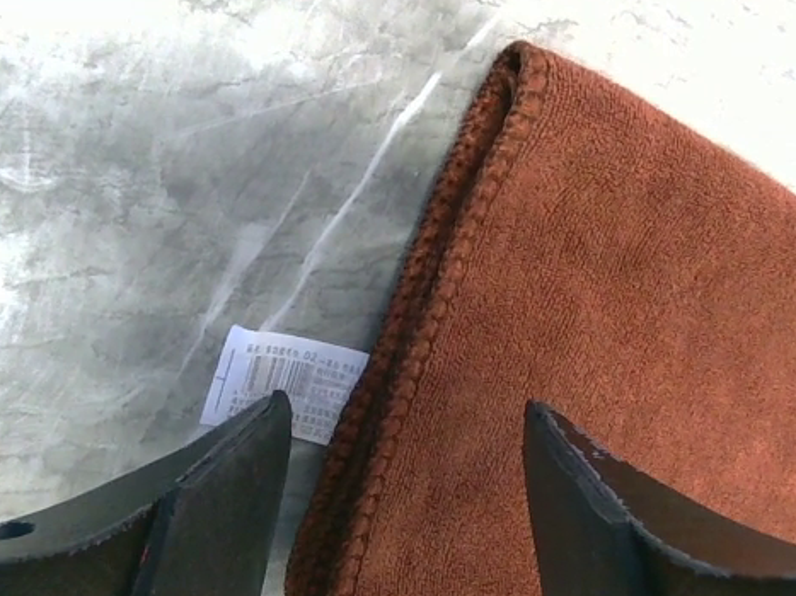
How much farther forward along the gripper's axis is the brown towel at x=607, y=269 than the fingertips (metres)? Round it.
0.04 m.
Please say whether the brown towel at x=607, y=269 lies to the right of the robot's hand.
Yes.
